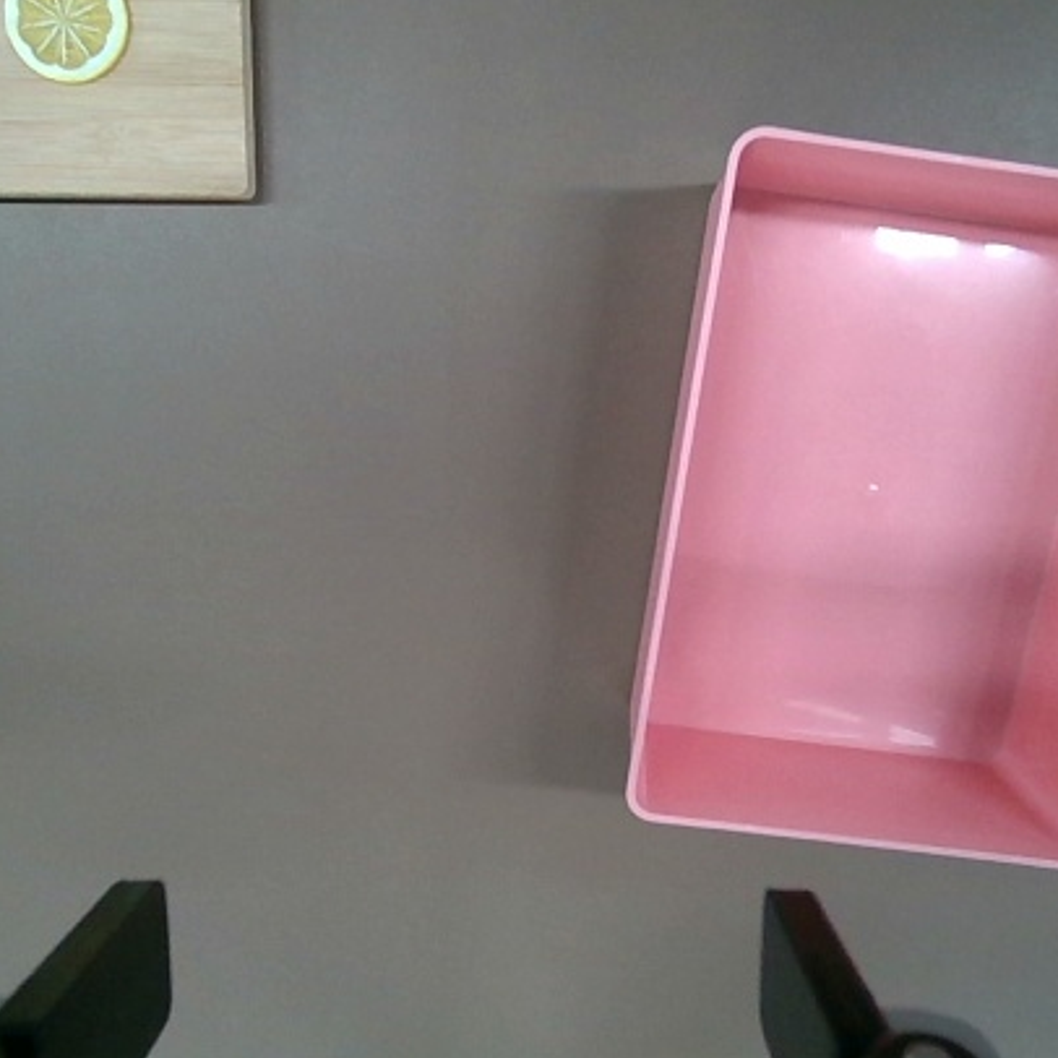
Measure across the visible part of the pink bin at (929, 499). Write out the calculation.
True size ≈ 32.0 cm
Opposite edges: (895, 847), (1004, 162)
Size in pixels = √((1004 − 895)² + (847 − 162)²) = 694 px
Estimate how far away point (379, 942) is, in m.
0.62
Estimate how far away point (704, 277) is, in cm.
48.0
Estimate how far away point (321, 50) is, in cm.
50.8
